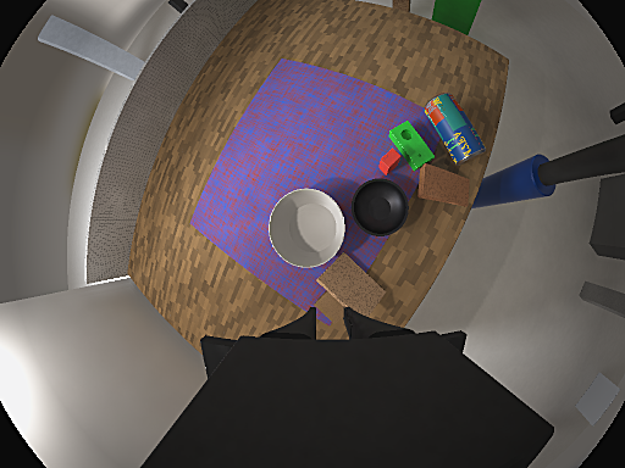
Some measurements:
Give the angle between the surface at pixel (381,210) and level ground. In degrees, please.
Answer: 0
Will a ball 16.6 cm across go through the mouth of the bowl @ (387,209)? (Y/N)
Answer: N.
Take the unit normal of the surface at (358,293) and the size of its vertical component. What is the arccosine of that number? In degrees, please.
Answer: 39
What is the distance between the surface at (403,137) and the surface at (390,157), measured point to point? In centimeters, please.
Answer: 7.3
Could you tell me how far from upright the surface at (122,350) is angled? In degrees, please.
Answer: 0
